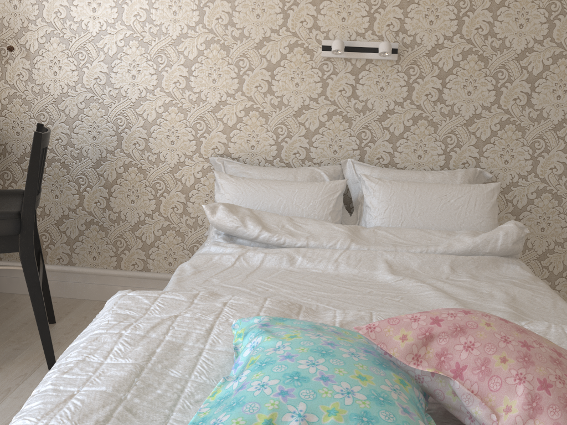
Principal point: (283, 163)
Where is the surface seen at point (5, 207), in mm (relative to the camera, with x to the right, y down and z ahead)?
(-1007, 159, 1772)

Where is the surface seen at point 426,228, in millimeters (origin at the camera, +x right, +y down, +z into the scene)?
(531, 244, 1819)

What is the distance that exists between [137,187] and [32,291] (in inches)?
27.7

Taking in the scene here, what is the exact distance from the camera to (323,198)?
74.6 inches

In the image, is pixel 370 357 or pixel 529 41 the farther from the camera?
pixel 529 41

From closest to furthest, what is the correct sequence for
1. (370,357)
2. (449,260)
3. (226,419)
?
(226,419)
(370,357)
(449,260)

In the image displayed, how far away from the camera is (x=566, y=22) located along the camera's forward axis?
204 centimetres

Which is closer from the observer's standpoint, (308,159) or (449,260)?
(449,260)

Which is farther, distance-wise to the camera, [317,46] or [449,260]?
[317,46]

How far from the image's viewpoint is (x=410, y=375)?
0.75 metres

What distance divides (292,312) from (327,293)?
0.96 ft

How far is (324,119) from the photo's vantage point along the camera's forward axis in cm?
217

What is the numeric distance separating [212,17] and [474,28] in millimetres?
1130

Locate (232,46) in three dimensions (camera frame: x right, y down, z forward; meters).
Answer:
(-0.23, -0.52, 2.16)

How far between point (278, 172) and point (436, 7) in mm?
971

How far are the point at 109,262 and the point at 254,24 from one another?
51.6 inches

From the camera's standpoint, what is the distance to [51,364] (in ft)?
5.74

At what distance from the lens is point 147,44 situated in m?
2.19

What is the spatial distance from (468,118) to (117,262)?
68.6 inches

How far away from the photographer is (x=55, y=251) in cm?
235

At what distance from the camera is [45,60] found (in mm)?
2238

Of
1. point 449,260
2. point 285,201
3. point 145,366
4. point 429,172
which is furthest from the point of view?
point 429,172

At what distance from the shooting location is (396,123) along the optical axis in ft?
7.04
